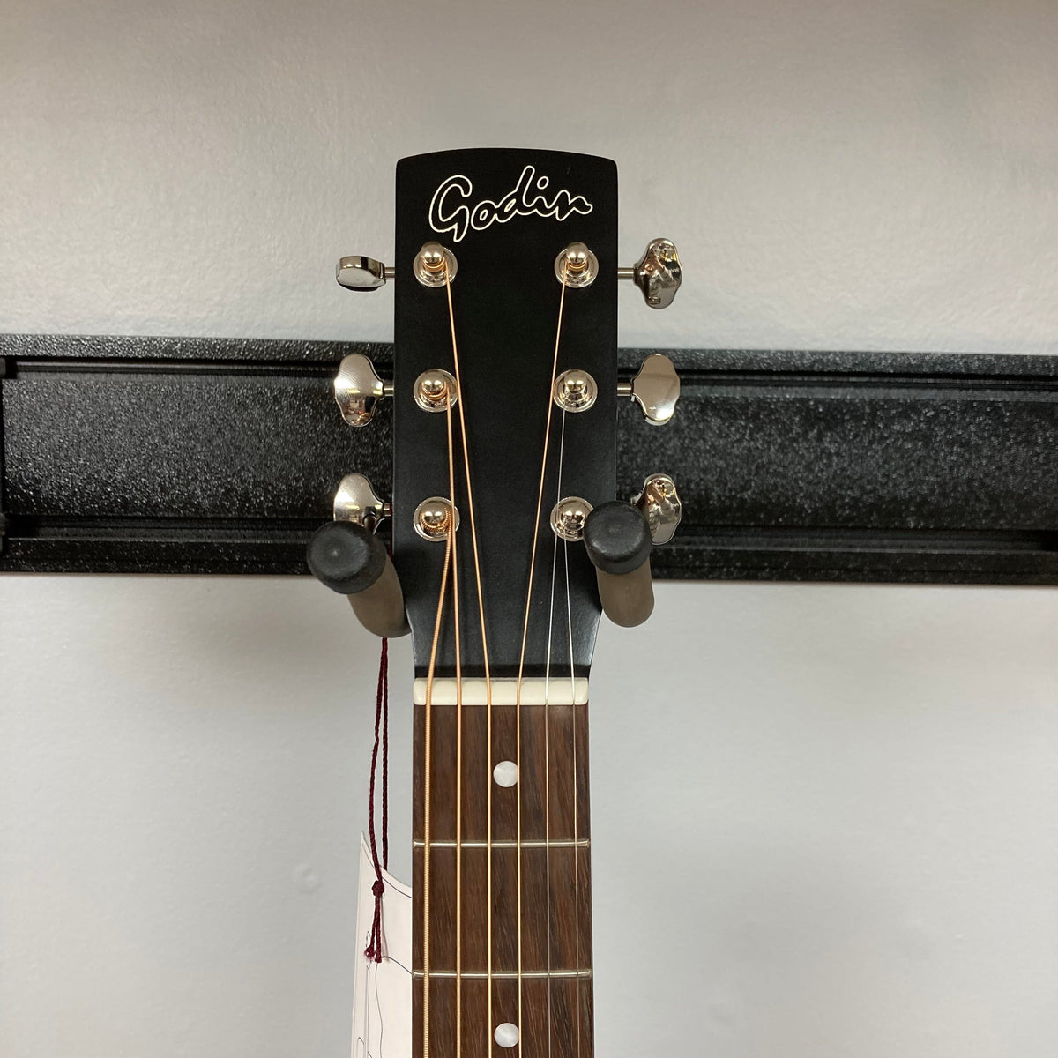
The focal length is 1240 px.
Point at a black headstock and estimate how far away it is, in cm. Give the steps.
Position in the image: (508, 420)
Edges: (499, 674), (512, 153)
Size in the image = sqrt((512 - 499)^2 + (674 - 153)^2) = 521 px
Actual size ≈ 13.4 cm
Distance = focal length * actual size / size in the image = 1240 * 13.4 / 521 = 31.9 cm
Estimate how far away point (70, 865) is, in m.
0.403
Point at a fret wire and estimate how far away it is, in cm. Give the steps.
Position in the image: (509, 975)
Edges: (413, 975), (592, 973)
Size in the image = sqrt((592 - 413)^2 + (975 - 973)^2) = 179 px
Actual size ≈ 4.5 cm
Distance = focal length * actual size / size in the image = 1240 * 4.5 / 179 = 31.2 cm
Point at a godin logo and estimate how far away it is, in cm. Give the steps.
Position in the image: (503, 210)
Edges: (429, 212), (586, 199)
Size in the image = sqrt((586 - 429)^2 + (212 - 199)^2) = 158 px
Actual size ≈ 4.0 cm
Distance = focal length * actual size / size in the image = 1240 * 4.0 / 158 = 31.4 cm
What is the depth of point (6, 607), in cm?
40.5
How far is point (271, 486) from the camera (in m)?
0.406
